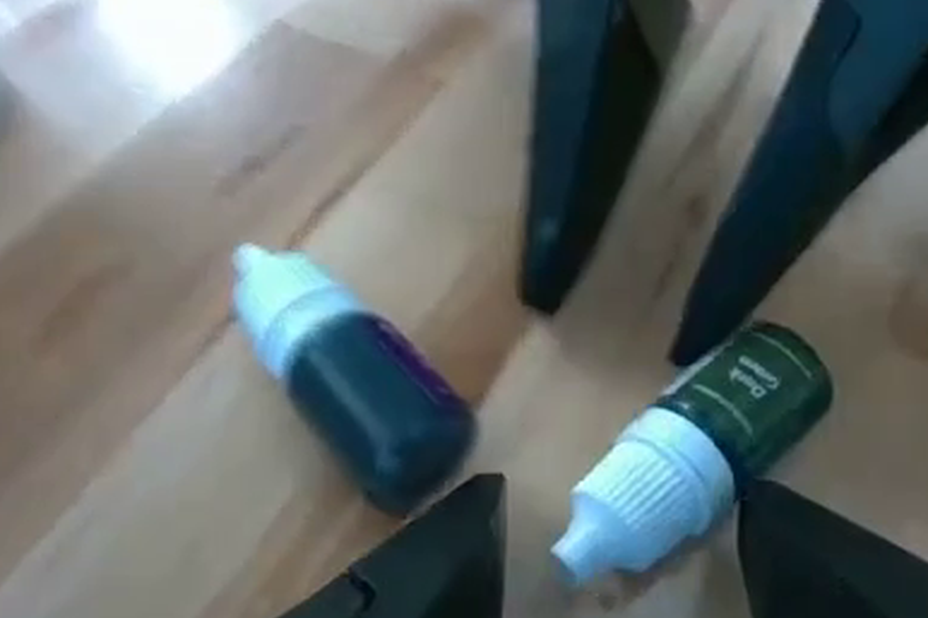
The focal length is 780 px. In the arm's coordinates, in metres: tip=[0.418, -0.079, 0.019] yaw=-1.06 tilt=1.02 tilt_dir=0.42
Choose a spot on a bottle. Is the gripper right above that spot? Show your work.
Bottle: pixel (393, 419)
Going straight down, the gripper lands at: (638, 517)
Gap right in the image: about -0.034 m
Gap up in the image: about 0.010 m
Image right, in the arm's axes = (cos(yaw), sin(yaw)) = (cos(-1.06), sin(-1.06)) = (0.489, -0.872)
Image up, in the arm's axes = (-sin(yaw), cos(yaw)) = (0.872, 0.489)
Move = gap right * image right + gap up * image up = -0.034 * (0.489, -0.872) + 0.010 * (0.872, 0.489) = (-0.008, 0.035) m
Target = tip + move = (0.418, -0.079) + (-0.008, 0.035) = (0.410, -0.044) m
Length of the move = sqrt((-0.008)^2 + 0.035^2) = 0.036 m
Lined up (within 0.02 m)? 0.036 >= 0.02, so no
